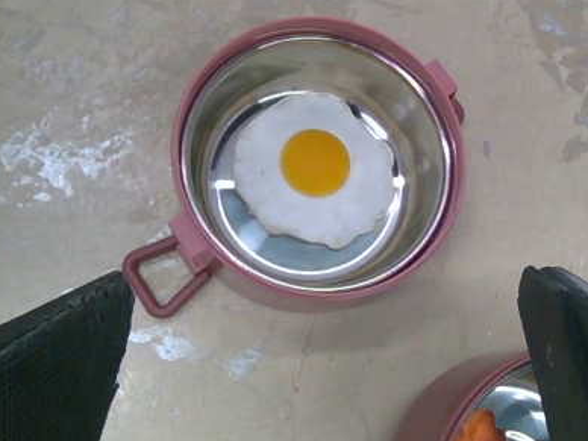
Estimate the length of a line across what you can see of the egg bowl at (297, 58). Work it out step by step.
Real size ≈ 14.3 cm
Edges: (174, 169), (463, 158)
Size in the image = √((463 - 174)² + (169 - 158)²) = 289 px
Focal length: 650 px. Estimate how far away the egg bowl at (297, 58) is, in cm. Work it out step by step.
Depth = focal length · real size / size in the image = 650 · 14.3 / 289 = 32.2 cm
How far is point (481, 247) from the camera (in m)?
0.391
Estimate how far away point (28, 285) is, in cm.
32.9
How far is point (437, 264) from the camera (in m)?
0.381
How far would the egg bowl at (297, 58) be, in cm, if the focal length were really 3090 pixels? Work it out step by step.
Depth = focal length · real size / size in the image = 3090 · 14.3 / 289 = 152.9 cm
